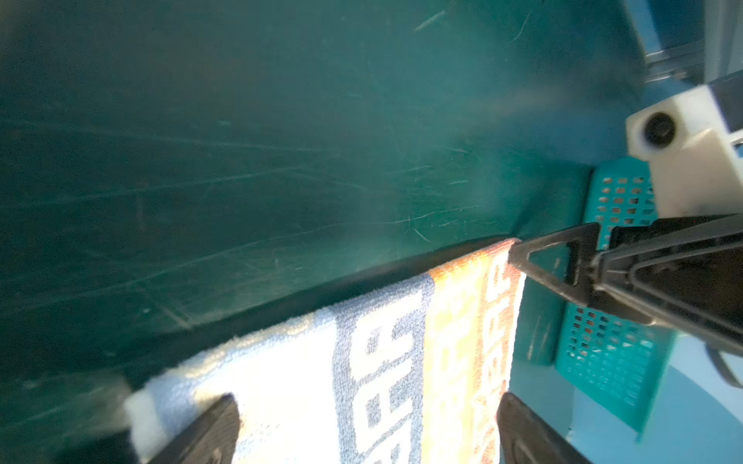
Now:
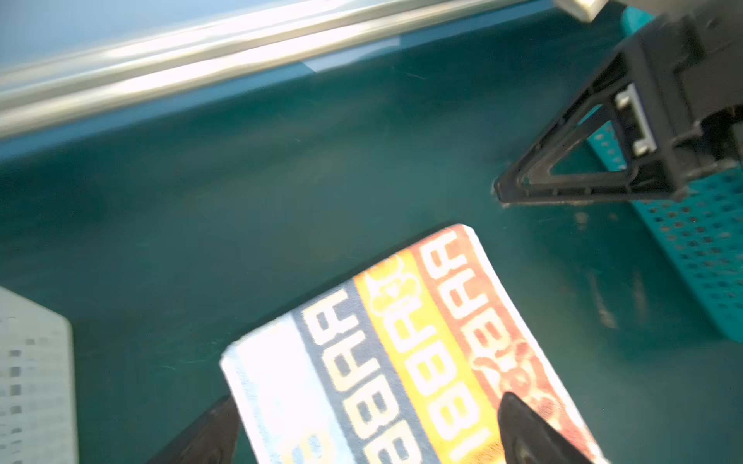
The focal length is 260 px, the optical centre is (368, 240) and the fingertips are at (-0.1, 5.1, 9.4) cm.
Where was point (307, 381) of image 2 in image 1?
[325, 439]
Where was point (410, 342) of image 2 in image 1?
[445, 376]
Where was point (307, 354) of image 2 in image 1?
[333, 395]
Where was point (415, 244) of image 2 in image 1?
[492, 248]
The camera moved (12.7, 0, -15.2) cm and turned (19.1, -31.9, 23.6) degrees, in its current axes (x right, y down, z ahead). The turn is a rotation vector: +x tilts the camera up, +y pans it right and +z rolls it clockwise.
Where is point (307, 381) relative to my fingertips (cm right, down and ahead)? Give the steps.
Match in image 1: (325, 439)
Lens distortion: small
Without the rotation = (325, 439) rotated by (-19.1, 31.9, -23.6) degrees = (675, 674)
Parallax in x = 675 - 307 = 368 px
Pixels from centre = 675 - 368 = 307 px
Depth = (focal length · move right - pixels from centre · move ahead) / parallax = (260 · 12.7 - 307 · (-15.2)) / 368 = (3302 - (-4666.4)) / 368 = 7968.4 / 368 = 21.7 cm
Right of the camera ≈ -5.1 cm
Down from the camera ≈ 11.0 cm
Offset = (right, down, depth) - fingertips = (-5.1, 11.0, 21.7) - (-0.1, 5.1, 9.4) = (-5.0, 5.9, 12.3) cm
Would closing now pinch that exact spot? no
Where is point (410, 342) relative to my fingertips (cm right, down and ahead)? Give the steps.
Match in image 1: (445, 376)
Lens distortion: small
Without the rotation = (445, 376) rotated by (-19.1, 31.9, -23.6) degrees = (909, 531)
Parallax in x = 909 - 410 = 499 px
Pixels from centre = 909 - 368 = 541 px
Depth = (focal length · move right - pixels from centre · move ahead) / parallax = (260 · 12.7 - 541 · (-15.2)) / 499 = (3302 - (-8223.2)) / 499 = 11525.2 / 499 = 23.1 cm
Right of the camera ≈ 3.7 cm
Down from the camera ≈ 8.4 cm
Offset = (right, down, depth) - fingertips = (3.7, 8.4, 23.1) - (-0.1, 5.1, 9.4) = (3.8, 3.3, 13.7) cm
Would closing now pinch that exact spot? no
